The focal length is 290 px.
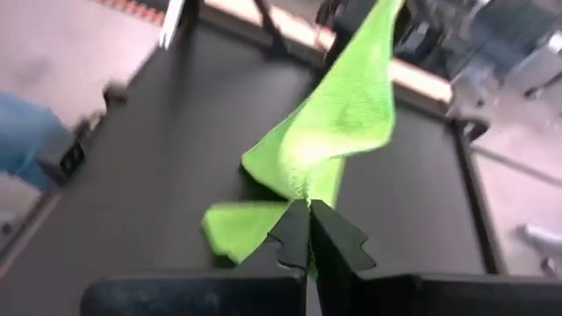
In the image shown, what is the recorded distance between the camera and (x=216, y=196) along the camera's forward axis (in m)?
0.439

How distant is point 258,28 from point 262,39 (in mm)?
37

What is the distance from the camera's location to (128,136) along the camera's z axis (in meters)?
0.446

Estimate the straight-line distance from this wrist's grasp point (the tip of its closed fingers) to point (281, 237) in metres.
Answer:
0.038

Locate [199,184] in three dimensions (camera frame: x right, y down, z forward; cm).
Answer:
(-12.4, 4.0, 44.1)

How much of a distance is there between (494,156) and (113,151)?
8.071 feet

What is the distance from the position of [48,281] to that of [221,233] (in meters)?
0.201

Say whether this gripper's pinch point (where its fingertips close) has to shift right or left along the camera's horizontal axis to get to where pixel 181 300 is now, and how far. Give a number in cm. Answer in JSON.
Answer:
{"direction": "left", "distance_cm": 2.3}

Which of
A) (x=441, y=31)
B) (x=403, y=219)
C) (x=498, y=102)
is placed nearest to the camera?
(x=403, y=219)

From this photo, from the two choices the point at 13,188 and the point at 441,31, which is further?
the point at 441,31

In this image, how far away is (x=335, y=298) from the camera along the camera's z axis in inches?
2.81

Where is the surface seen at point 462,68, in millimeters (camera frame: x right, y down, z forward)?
(1507, -746, 2343)

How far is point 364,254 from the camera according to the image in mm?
64

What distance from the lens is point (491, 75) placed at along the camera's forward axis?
2.798 m

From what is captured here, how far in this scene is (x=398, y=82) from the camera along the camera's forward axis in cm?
75.6

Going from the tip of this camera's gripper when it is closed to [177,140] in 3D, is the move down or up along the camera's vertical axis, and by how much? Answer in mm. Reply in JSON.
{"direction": "up", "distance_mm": 48}

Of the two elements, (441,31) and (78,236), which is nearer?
(78,236)

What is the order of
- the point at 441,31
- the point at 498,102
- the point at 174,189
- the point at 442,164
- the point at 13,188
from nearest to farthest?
the point at 174,189 → the point at 442,164 → the point at 13,188 → the point at 441,31 → the point at 498,102

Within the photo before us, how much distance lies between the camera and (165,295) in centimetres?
3.6

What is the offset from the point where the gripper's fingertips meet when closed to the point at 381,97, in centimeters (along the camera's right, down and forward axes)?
(5.0, -5.5, 6.0)

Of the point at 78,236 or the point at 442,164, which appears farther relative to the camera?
the point at 442,164

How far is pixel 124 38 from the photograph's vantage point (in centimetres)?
171.6

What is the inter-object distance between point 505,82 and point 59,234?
3624 mm

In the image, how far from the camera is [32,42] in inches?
58.91

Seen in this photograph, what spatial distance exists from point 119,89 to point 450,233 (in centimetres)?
65.8

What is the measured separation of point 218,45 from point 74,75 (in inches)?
49.76

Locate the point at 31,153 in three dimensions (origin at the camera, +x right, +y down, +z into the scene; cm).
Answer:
(-62.8, -1.5, 71.4)
